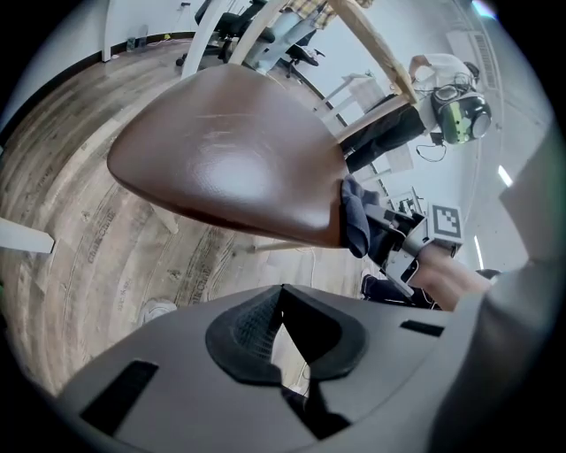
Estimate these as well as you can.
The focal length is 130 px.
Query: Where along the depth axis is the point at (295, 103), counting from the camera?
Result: About 247 mm from the camera.
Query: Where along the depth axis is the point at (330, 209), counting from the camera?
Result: About 204 mm from the camera.
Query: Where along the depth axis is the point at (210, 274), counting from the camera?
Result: About 425 mm from the camera.
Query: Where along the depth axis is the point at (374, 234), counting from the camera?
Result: About 230 mm from the camera.
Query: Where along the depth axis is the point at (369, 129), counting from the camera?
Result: About 759 mm from the camera.
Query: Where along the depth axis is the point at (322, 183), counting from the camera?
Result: About 210 mm from the camera.
